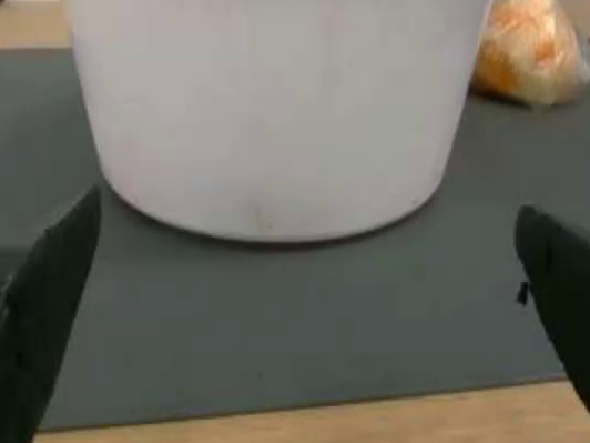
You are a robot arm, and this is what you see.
Query: If you measured from the camera, would the point at (380, 43) or the point at (469, 109) be closer?
Result: It's the point at (380, 43).
Query: How far does the point at (134, 10) lie from the point of view of this shot? Round it.
Result: Maybe 20 cm.
Query: How far off is the point at (129, 238) from whoever took this picture? Round it.
Result: 25 cm from the camera.
